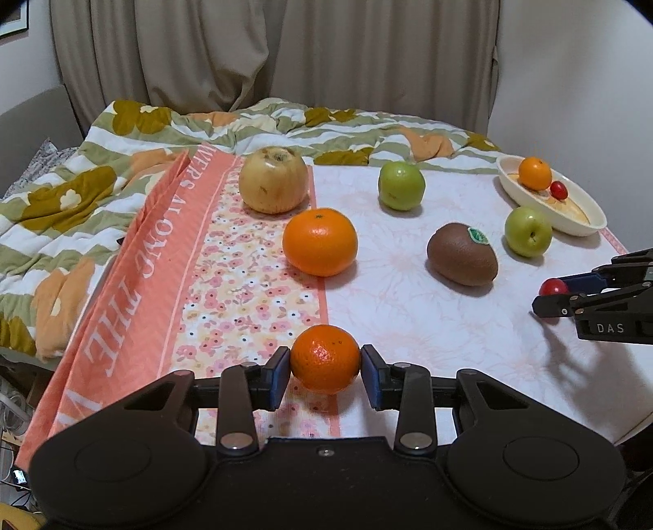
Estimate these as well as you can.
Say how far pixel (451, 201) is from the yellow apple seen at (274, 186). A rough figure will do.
I get 8 inches.

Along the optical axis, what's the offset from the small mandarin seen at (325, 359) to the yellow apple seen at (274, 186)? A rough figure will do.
Depth difference is 5 inches.

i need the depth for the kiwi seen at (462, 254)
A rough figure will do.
That's 9 inches.

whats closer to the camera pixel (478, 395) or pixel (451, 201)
It looks like pixel (478, 395) is nearer.

